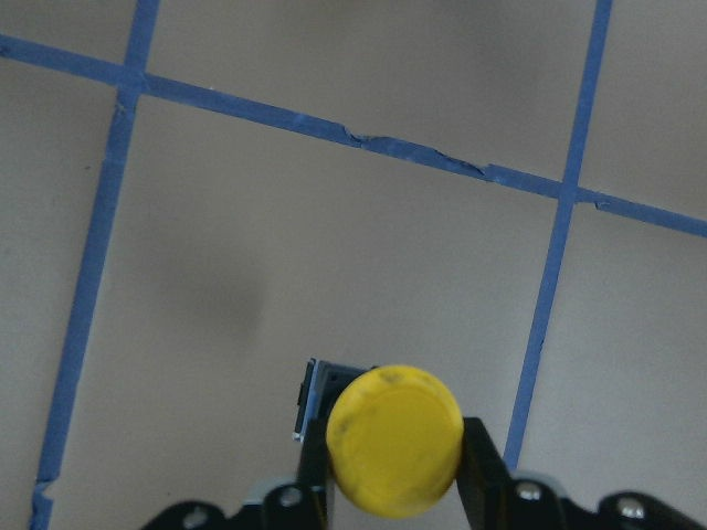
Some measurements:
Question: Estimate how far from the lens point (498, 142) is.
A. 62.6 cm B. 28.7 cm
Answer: B

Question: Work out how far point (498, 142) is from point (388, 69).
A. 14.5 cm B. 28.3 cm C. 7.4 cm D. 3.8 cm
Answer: C

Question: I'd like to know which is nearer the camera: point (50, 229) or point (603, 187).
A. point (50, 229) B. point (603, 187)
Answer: A

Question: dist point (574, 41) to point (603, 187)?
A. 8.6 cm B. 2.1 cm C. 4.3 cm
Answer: A

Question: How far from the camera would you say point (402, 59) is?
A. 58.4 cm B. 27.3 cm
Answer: B

